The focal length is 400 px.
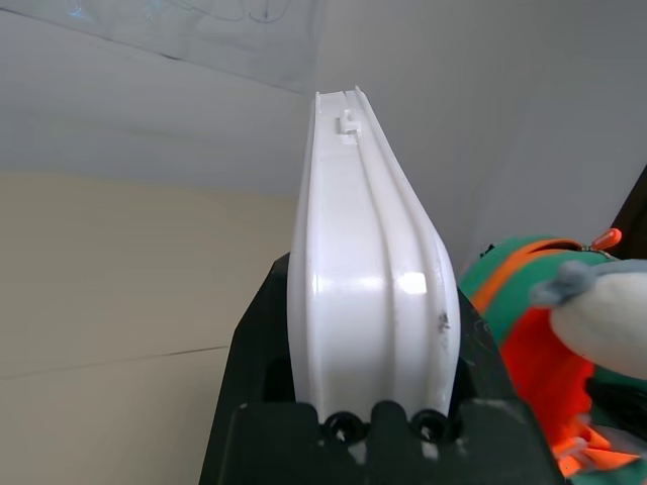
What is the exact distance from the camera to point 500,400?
0.07 metres

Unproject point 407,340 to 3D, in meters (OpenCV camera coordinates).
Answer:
(0.015, 0.017, 0.071)

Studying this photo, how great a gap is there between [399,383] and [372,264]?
0.89 inches

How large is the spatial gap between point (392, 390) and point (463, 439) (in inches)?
0.57

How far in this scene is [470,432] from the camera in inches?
2.44

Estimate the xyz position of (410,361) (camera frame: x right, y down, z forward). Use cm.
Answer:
(1.6, 2.1, 7.1)

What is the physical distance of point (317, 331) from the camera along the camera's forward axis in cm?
7.2

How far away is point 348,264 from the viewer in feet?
0.26

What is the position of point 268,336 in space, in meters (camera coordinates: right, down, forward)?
(-0.011, 0.019, 0.083)

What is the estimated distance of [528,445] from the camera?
0.06m

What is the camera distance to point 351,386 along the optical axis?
0.07m

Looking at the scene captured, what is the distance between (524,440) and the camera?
0.200 ft

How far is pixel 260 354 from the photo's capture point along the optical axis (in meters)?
0.08

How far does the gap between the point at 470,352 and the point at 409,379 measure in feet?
0.04

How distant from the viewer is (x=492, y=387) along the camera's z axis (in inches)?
2.75

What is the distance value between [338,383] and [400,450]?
1.7cm
